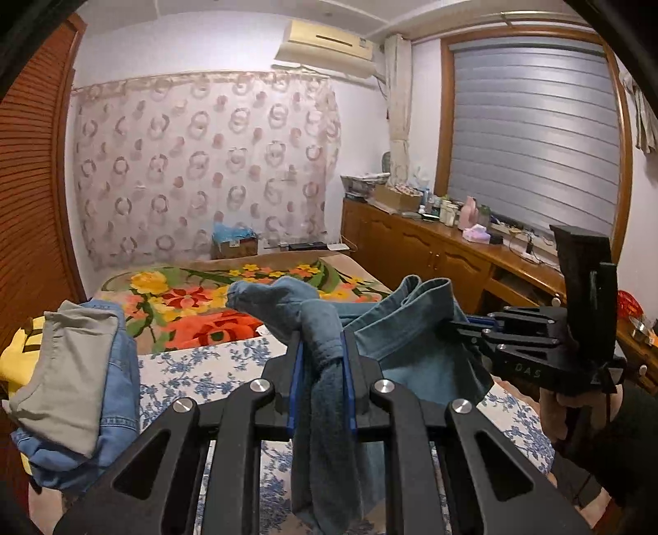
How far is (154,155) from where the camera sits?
139.1 cm

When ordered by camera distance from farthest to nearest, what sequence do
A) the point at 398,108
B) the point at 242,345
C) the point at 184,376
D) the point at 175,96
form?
1. the point at 398,108
2. the point at 175,96
3. the point at 242,345
4. the point at 184,376

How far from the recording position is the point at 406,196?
1718 mm

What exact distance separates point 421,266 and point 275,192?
1240 millimetres

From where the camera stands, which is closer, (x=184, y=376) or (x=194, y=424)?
(x=194, y=424)

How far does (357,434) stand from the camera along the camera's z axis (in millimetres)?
66

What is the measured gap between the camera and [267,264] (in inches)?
53.22

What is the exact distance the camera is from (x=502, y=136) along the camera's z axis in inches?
45.48

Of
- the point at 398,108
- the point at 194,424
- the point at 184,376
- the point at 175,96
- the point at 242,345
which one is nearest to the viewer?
the point at 194,424

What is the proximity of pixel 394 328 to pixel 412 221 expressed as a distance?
1620 mm

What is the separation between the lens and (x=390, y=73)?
5.199 feet

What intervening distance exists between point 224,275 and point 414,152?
5.663 feet

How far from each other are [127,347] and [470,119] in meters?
2.094

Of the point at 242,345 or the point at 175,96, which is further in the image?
the point at 175,96

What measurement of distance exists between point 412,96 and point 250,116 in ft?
4.390

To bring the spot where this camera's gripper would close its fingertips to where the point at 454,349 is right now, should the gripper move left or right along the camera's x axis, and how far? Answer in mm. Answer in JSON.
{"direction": "right", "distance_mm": 97}

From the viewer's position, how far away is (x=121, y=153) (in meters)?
1.246

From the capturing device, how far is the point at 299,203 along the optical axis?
2048 mm

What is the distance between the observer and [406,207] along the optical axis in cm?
174.8

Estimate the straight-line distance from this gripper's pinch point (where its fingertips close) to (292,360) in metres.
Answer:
0.035

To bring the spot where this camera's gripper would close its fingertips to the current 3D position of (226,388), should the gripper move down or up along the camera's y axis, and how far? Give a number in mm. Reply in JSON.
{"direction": "down", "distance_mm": 119}

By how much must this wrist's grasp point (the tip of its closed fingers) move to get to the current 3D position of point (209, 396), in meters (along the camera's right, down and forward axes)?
(-0.150, 0.125, 0.161)

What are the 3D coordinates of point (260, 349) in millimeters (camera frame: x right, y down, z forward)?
(-99, 116, 391)

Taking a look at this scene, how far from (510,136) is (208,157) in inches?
82.94

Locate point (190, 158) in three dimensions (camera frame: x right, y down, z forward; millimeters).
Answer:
(-959, -863, 1532)

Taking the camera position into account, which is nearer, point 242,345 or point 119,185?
point 242,345

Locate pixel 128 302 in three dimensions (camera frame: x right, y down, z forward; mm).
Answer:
(-775, 102, 802)
